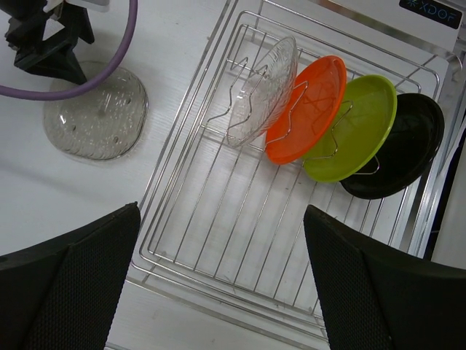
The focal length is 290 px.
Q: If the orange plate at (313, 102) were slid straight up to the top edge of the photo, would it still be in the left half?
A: no
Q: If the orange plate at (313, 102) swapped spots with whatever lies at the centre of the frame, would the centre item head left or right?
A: right
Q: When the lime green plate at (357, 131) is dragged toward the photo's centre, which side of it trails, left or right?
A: right
